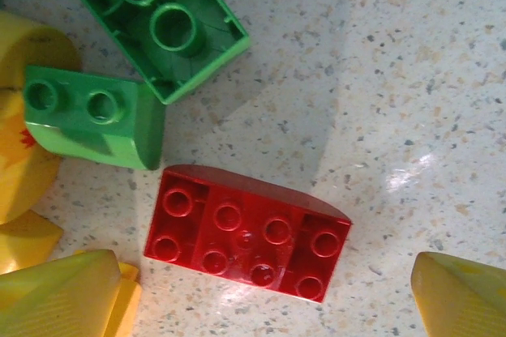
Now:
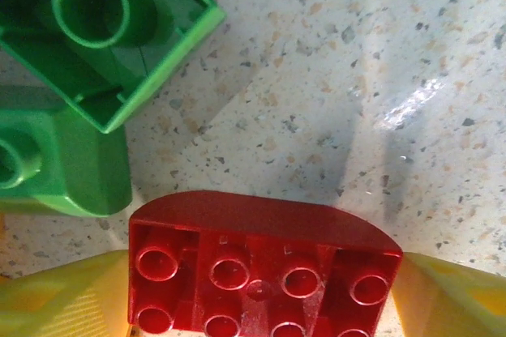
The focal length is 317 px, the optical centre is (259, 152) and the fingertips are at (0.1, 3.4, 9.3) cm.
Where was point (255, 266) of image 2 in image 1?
[245, 218]
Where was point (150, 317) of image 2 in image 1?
[163, 247]
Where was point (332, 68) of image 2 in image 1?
[316, 91]
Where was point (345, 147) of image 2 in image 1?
[320, 148]
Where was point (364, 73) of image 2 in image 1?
[338, 97]
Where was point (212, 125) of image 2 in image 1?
[227, 120]
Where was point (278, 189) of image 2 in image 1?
[268, 175]
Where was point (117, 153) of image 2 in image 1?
[158, 127]
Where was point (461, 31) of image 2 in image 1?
[405, 79]
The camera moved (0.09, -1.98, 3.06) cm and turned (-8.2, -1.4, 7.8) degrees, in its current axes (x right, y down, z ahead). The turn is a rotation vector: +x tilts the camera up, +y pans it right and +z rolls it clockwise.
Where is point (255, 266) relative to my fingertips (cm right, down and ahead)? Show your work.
Match in image 1: (245, 218)
Lens distortion: small
With the camera's turn undone = (245, 218) rotated by (8.2, 1.4, -7.8) degrees = (259, 173)
Parallax in y = 173 − 266 = -93 px
Pixels from centre = 173 − 152 = 21 px
Depth = (focal length × move down − pixels from centre × move ahead) ÷ parallax = (317 × (-1.98) − 21 × 3.06) ÷ (-93) = (-627.66 − 64.26) ÷ (-93) = -691.92 ÷ (-93) = 7.4 cm
Right of the camera = (x − centre x) × depth ÷ focal length = (255 − 259) × 7.4 ÷ 317 = -0.1 cm
Down from the camera = (y − centre y) × depth ÷ focal length = (266 − 152) × 7.4 ÷ 317 = 2.7 cm
Offset = (right, down, depth) − fingertips = (-0.1, 2.7, 7.4) − (0.1, 3.4, 9.3) = (-0.2, -0.7, -1.9) cm
Between the fingers? maybe
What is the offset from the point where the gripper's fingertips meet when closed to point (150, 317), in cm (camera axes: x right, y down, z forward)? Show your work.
Match in image 1: (163, 247)
Lens distortion: small
With the camera's turn undone = (163, 247) rotated by (8.2, 1.4, -7.8) degrees = (185, 210)
Parallax in y = 210 − 317 = -107 px
Pixels from centre = 210 − 152 = 58 px
Depth = (focal length × move down − pixels from centre × move ahead) ÷ parallax = (317 × (-1.98) − 58 × 3.06) ÷ (-107) = (-627.66 − 177.48) ÷ (-107) = -805.14 ÷ (-107) = 7.5 cm
Right of the camera = (x − centre x) × depth ÷ focal length = (150 − 259) × 7.5 ÷ 317 = -2.6 cm
Down from the camera = (y − centre y) × depth ÷ focal length = (317 − 152) × 7.5 ÷ 317 = 3.9 cm
Offset = (right, down, depth) − fingertips = (-2.6, 3.9, 7.5) − (0.1, 3.4, 9.3) = (-2.7, 0.5, -1.8) cm
Between the fingers? maybe
